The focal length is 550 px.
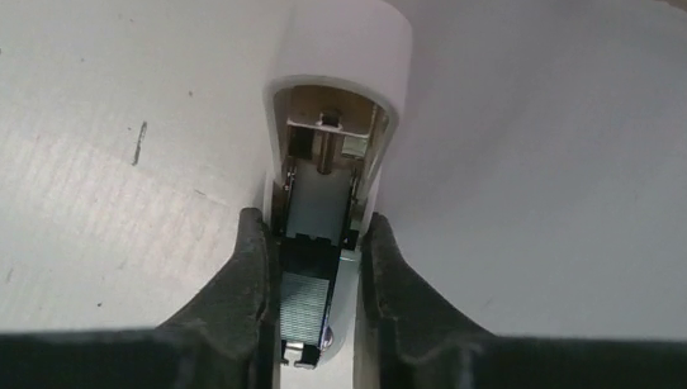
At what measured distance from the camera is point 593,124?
0.146 metres

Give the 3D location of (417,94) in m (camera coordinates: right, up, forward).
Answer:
(0.020, 0.027, 0.144)

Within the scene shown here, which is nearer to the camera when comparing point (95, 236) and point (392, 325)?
point (392, 325)

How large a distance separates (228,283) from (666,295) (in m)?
0.131

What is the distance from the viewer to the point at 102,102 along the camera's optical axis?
0.475 ft

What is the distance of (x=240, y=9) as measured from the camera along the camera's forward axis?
13.8 cm

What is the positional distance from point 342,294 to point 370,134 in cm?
6.2

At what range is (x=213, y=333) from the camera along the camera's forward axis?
0.240 ft

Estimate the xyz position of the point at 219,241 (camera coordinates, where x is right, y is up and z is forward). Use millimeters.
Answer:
(-35, -13, 155)

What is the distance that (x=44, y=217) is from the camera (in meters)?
0.153

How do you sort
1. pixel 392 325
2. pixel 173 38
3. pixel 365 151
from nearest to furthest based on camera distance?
pixel 392 325
pixel 365 151
pixel 173 38

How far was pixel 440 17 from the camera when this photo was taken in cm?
13.9

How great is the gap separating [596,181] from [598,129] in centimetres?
1.4

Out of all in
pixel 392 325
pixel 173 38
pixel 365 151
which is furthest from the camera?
pixel 173 38

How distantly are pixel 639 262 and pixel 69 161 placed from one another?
0.163m

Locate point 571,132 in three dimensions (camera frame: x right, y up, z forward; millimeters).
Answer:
(61, 17, 147)

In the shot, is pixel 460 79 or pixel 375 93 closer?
pixel 375 93

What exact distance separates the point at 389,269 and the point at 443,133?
0.057 meters

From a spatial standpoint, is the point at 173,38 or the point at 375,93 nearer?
the point at 375,93

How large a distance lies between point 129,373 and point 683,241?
16.3 cm

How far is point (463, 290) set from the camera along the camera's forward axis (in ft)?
0.523

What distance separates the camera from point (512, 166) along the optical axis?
14.9cm

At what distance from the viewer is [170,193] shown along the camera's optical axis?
0.497 feet
